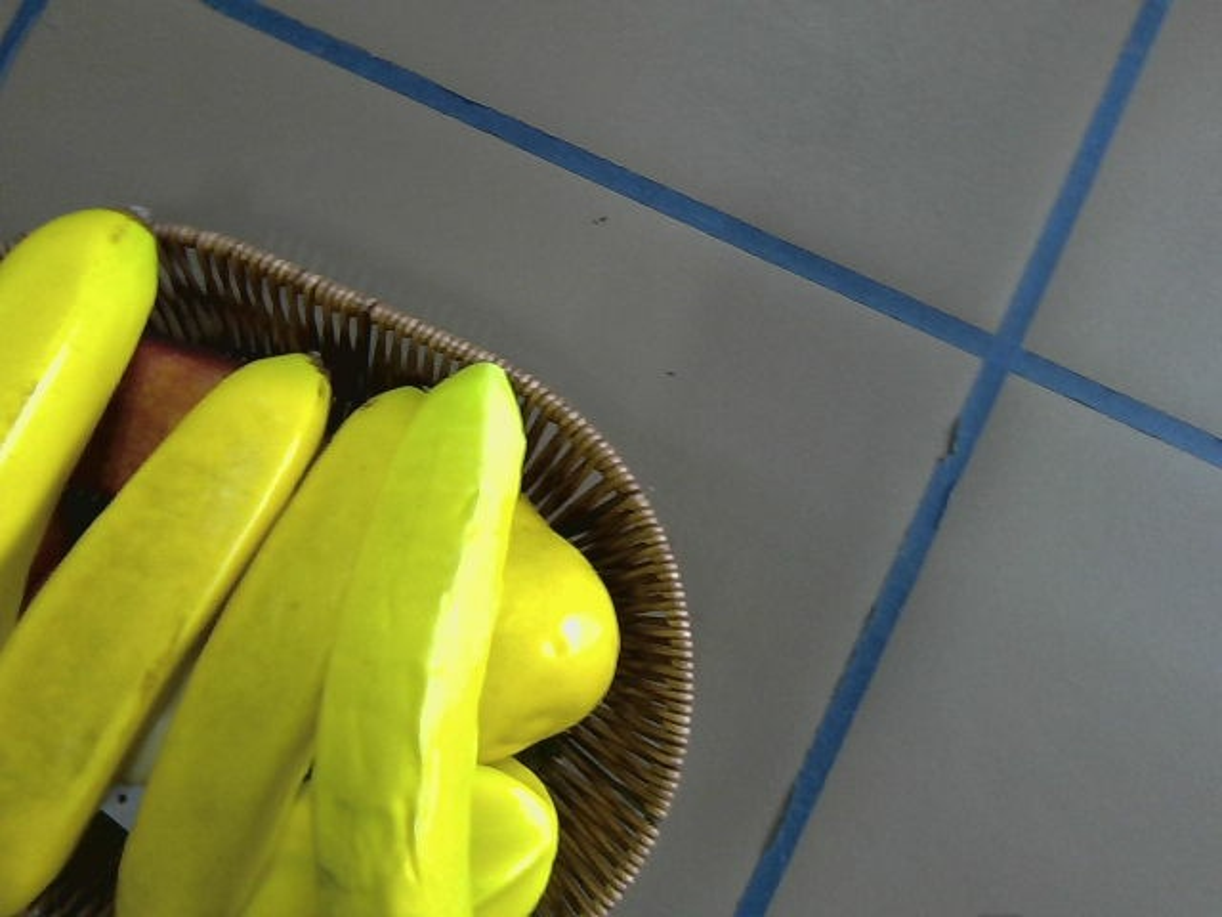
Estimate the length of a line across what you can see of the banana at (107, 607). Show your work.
Real size ~ 4.0 cm
Opposite edges: (52, 573), (184, 654)
Size in the image = sqrt((184 - 52)**2 + (654 - 573)**2) = 155 px
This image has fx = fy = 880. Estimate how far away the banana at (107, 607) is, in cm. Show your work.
Depth = focal length * real size / size in the image = 880 * 4.0 / 155 = 22.7 cm
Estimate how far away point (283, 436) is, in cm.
25.1
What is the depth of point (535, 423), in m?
0.296
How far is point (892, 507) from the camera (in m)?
0.331
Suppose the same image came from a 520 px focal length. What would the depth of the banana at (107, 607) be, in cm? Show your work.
Depth = focal length * real size / size in the image = 520 * 4.0 / 155 = 13.4 cm
